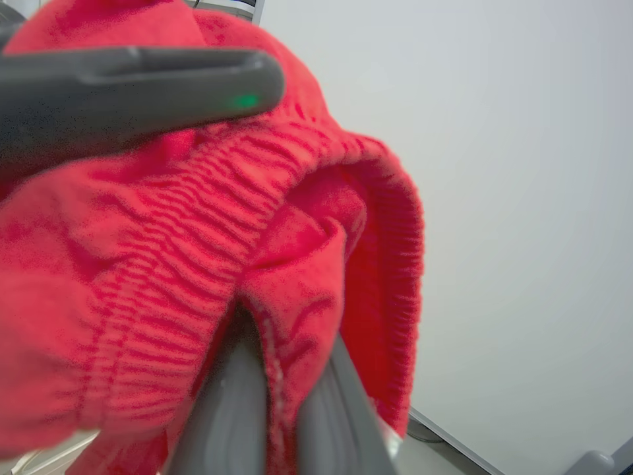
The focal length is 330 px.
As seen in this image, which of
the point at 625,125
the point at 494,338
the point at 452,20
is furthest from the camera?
the point at 494,338

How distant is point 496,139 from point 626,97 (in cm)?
16.7

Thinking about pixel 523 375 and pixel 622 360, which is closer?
pixel 622 360

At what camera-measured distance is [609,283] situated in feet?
1.716

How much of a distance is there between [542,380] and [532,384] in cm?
1.8

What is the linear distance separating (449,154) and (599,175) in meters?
0.213

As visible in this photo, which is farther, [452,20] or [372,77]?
[372,77]

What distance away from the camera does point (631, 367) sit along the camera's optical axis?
530mm

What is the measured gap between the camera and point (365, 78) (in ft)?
2.079

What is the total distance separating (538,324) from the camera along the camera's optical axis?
582 millimetres

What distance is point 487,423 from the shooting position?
660mm

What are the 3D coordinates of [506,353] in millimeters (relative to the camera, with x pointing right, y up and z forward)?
(346, -212, 617)

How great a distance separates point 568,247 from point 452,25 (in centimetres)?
40.8

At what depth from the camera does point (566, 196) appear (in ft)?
1.726

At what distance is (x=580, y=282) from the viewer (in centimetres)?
54.0

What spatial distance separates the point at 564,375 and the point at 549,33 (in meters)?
0.553

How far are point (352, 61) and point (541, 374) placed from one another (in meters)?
0.674

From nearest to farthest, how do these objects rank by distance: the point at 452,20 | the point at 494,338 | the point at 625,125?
1. the point at 625,125
2. the point at 452,20
3. the point at 494,338

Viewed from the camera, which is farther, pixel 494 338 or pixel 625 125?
pixel 494 338

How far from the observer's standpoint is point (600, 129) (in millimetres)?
489

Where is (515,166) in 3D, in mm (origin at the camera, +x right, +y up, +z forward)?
(322, 115, 550)

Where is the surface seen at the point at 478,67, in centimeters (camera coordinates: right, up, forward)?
(26.4, 27.8, 54.5)

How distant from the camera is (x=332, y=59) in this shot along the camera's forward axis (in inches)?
25.83
